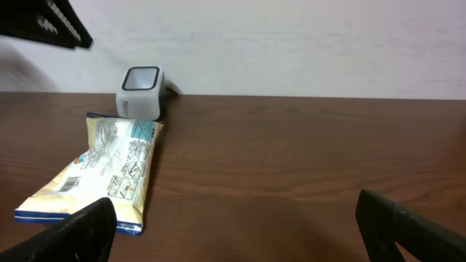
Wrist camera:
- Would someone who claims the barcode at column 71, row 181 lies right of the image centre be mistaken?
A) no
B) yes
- B
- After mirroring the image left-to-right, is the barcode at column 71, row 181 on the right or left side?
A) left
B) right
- B
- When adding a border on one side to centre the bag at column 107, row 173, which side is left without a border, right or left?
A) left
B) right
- B
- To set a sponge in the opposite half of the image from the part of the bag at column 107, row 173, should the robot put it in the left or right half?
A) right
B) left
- A
